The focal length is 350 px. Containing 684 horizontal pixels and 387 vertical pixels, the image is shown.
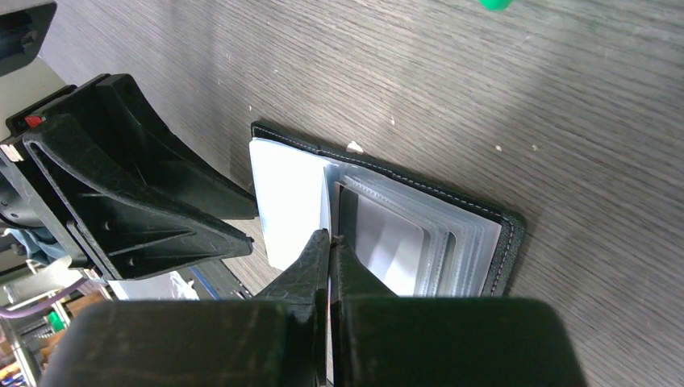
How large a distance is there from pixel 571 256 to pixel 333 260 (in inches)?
3.24

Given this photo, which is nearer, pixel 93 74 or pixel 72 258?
pixel 72 258

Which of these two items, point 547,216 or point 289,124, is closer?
point 547,216

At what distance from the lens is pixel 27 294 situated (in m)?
0.67

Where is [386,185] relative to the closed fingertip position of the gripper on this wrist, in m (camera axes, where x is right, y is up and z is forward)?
(0.025, 0.024, 0.008)

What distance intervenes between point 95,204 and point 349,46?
0.16m

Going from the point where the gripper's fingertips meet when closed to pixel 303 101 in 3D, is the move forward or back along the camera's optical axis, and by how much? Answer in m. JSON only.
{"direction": "forward", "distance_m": 0.032}

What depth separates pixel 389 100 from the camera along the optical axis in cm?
14.6

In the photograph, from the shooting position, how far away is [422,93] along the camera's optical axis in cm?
13.5

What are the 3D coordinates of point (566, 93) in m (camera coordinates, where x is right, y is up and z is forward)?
(0.069, 0.031, 0.104)

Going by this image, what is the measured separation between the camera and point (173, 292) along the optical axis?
0.48 metres

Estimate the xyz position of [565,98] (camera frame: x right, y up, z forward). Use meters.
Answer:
(0.069, 0.030, 0.105)

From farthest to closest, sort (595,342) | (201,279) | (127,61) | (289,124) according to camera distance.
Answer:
(201,279), (127,61), (289,124), (595,342)

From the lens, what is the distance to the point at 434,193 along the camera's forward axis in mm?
145

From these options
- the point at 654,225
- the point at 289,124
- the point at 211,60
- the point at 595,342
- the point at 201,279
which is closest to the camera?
the point at 654,225

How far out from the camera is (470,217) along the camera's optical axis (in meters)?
0.14

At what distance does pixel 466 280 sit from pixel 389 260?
40 millimetres

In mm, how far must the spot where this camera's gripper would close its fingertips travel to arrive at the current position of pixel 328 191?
35

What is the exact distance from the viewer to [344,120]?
0.17 metres

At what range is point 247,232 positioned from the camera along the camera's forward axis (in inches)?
10.85

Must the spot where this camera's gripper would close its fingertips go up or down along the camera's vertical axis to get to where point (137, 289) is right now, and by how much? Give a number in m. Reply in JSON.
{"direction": "down", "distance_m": 0.148}

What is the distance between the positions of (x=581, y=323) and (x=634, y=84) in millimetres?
83

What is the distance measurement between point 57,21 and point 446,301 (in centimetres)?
56.8

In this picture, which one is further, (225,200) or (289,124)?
(225,200)

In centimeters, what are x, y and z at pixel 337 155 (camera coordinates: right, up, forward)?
(0.0, 2.1, 17.5)

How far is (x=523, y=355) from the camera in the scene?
3.1 centimetres

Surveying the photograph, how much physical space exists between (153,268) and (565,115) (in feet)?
0.74
